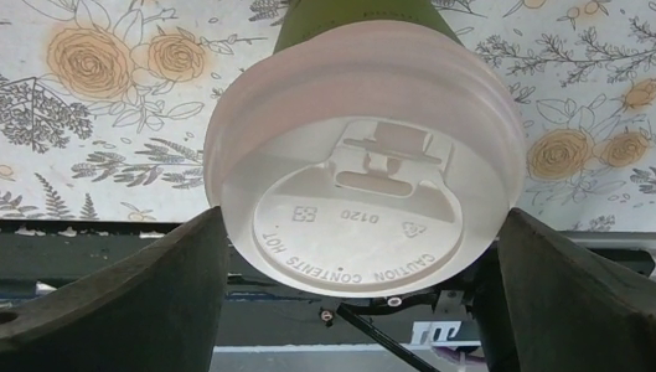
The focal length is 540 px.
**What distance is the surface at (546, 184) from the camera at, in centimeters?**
Around 32.7 centimeters

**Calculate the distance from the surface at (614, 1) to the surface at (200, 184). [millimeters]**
Around 243 millimeters

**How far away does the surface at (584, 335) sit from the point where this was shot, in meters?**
Around 0.088 meters

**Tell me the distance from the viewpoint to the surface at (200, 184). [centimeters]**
Around 31.9 centimeters

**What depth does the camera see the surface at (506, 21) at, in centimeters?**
Around 25.4 centimeters

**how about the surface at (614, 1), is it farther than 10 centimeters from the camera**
Yes

